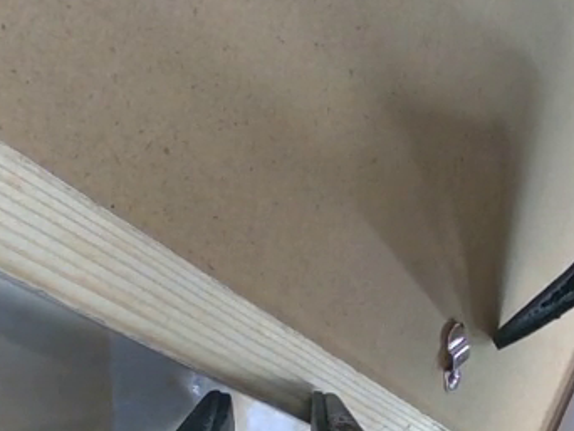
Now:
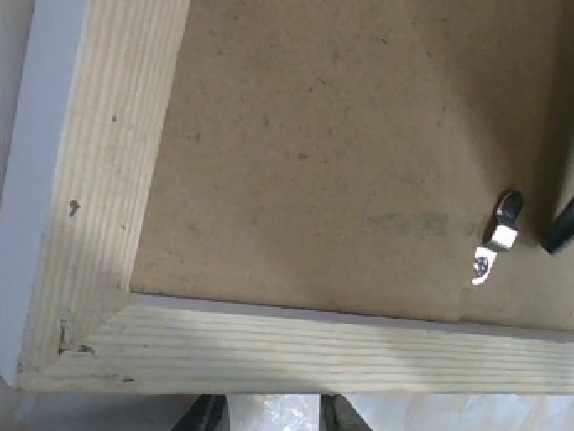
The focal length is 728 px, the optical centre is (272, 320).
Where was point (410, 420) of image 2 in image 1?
out of view
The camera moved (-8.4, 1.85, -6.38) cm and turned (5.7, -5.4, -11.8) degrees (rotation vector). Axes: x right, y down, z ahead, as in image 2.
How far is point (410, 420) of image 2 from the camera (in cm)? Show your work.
Same point in image 1: out of view, so can't triangulate
Estimated depth ≈ 19.3 cm
